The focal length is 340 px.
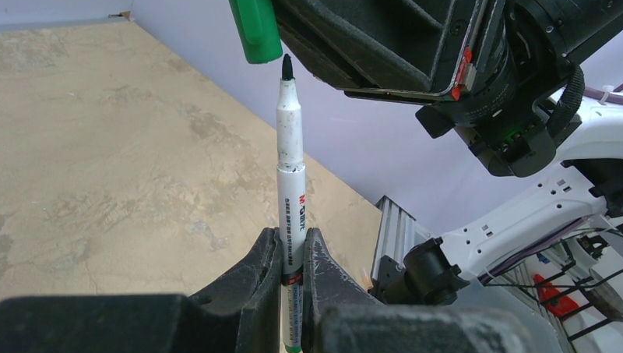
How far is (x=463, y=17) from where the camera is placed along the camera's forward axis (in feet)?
0.411

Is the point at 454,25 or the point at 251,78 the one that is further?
the point at 251,78

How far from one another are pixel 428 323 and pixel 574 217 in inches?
19.21

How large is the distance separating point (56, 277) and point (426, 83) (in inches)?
15.17

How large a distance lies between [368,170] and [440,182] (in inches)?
6.45

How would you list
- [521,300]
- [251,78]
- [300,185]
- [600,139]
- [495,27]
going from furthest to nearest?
[521,300]
[251,78]
[600,139]
[495,27]
[300,185]

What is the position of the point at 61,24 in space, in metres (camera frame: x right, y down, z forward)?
(-0.448, -0.271, 0.598)

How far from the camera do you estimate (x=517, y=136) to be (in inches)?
8.86

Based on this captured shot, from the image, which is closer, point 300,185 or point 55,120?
point 300,185

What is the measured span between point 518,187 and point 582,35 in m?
0.610

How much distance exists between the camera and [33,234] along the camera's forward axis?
13.57 inches

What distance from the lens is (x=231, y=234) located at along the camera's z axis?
48.8cm

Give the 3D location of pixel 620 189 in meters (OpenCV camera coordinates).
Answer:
(0.348, 0.015, 0.372)

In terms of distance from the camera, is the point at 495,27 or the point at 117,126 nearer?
the point at 495,27

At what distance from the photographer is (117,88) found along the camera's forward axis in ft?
1.845

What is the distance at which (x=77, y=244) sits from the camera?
0.361 m

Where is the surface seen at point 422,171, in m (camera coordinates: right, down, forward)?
(0.251, -0.012, 0.757)

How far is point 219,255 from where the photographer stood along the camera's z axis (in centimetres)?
45.4

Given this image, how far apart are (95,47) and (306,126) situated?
0.430 meters

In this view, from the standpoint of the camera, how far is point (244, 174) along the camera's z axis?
0.592 meters

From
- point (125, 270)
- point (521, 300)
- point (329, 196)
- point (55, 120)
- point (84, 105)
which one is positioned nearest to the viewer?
point (125, 270)

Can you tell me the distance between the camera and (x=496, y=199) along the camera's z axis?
0.738 m

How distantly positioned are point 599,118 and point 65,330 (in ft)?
1.194
